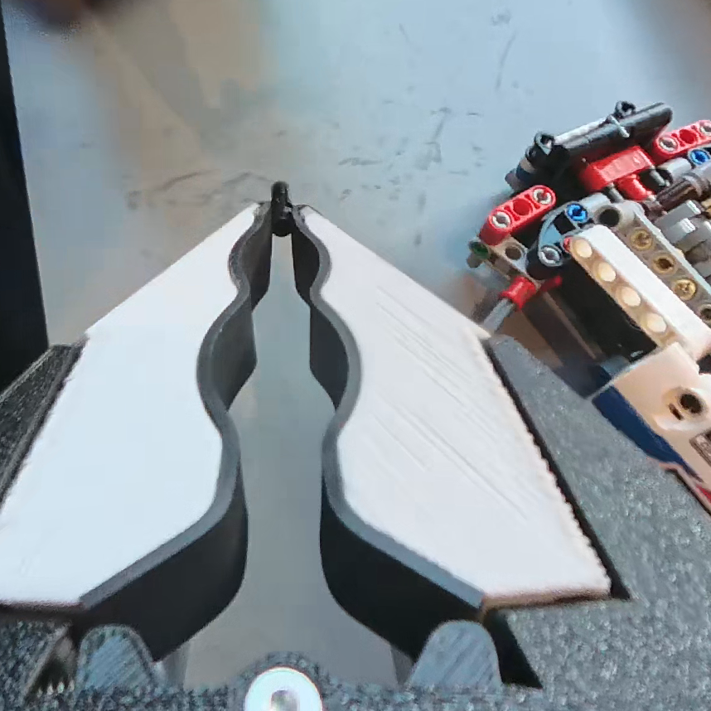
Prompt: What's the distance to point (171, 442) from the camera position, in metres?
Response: Roughly 0.079 m from the viewpoint.

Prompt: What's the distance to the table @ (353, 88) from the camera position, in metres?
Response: Roughly 0.231 m from the viewpoint.

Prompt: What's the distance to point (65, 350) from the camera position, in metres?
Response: Roughly 0.091 m from the viewpoint.

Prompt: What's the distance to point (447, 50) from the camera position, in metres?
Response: Roughly 0.244 m from the viewpoint.

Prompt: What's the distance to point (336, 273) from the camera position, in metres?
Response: Roughly 0.111 m from the viewpoint.

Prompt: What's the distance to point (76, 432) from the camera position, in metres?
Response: Roughly 0.079 m from the viewpoint.

